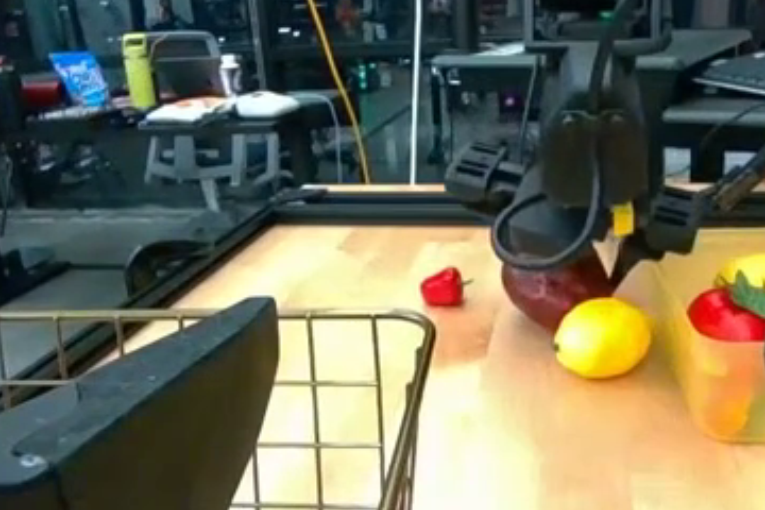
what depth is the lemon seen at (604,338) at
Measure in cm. 44.6
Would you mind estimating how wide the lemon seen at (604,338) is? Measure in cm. 6.3
